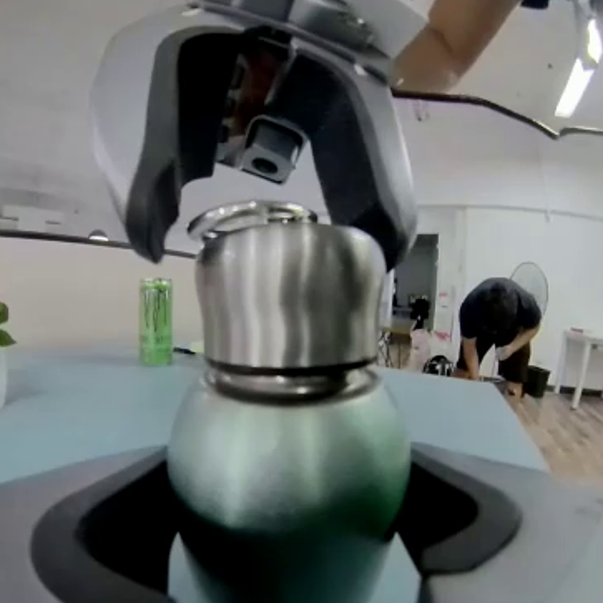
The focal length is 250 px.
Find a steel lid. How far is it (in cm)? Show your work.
Pixel: (293, 299)
Endpoints: (290, 221), (290, 376)
Size in pixels = 376 - 221 = 155 px
Real size: about 4.0 cm
Depth = focal length * real size / size in pixels = 250 * 4.0 / 155 = 6.5 cm
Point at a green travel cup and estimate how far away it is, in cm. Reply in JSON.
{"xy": [286, 469], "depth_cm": 6.0}
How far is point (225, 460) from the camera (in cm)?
6.4
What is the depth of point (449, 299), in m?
2.976
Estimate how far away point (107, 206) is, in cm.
501.0
